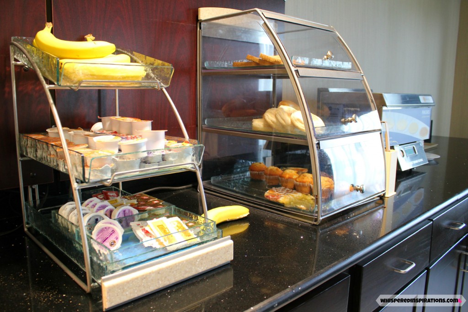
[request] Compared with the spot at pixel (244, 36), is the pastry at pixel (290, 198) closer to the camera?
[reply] Yep.
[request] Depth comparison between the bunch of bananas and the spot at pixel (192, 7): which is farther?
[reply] The spot at pixel (192, 7).
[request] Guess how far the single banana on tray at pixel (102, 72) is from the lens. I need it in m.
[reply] Around 1.08 metres.
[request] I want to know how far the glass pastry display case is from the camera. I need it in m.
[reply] Around 1.49 metres.
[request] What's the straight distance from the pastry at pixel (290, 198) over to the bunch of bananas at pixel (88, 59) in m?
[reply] Around 0.63 metres.
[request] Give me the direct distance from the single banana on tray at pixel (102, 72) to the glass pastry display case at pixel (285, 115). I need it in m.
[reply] Around 0.57 metres.
